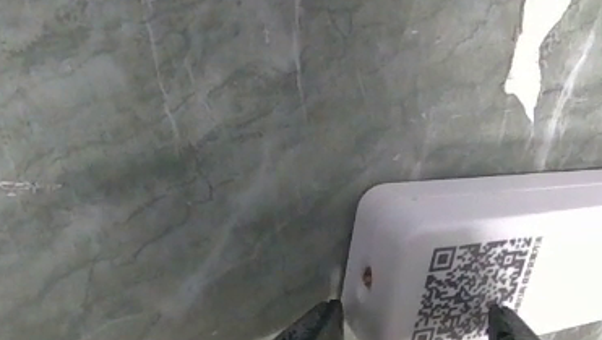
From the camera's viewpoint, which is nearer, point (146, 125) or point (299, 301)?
point (146, 125)

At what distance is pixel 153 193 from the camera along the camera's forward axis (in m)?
0.128

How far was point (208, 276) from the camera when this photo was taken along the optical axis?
5.51 inches

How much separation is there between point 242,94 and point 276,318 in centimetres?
5.1

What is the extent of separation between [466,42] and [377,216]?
3.9cm

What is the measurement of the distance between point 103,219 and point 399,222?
2.03 inches

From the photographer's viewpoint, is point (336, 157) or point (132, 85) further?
point (336, 157)

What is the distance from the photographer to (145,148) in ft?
0.408

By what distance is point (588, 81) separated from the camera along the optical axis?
0.515 ft

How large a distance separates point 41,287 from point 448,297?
7.4 centimetres

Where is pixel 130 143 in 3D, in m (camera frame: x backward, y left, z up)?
(-0.123, 0.027, 0.004)

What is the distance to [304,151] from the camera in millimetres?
136

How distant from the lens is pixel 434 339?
0.143m

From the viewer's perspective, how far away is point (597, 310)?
0.163m

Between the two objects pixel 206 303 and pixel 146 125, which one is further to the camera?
pixel 206 303

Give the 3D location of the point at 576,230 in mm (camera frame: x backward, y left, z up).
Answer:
(-146, -60, -13)

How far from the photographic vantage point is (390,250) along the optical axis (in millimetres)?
132

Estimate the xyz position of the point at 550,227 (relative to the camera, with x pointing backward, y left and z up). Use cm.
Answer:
(-14.2, -5.3, -1.2)

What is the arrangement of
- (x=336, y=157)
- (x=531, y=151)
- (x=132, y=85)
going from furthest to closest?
(x=531, y=151), (x=336, y=157), (x=132, y=85)

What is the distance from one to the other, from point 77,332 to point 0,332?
0.012 m

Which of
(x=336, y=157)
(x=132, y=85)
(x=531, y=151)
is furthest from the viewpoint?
(x=531, y=151)

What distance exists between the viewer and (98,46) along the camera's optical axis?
114 millimetres

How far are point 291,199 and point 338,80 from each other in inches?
0.99
